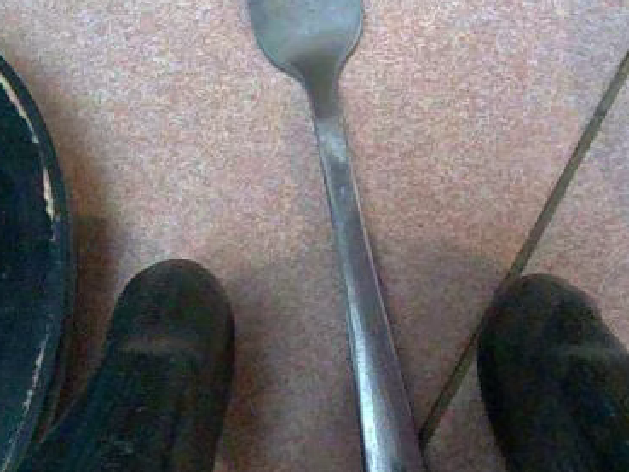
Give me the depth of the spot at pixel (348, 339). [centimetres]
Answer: 10.5 centimetres
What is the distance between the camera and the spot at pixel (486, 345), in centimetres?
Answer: 10.3 centimetres
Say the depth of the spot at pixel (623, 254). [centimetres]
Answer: 10.8 centimetres
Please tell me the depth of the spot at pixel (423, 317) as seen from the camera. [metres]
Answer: 0.107 metres
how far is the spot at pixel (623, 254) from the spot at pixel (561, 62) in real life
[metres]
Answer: 0.038 metres
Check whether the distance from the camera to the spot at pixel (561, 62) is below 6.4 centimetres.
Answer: no
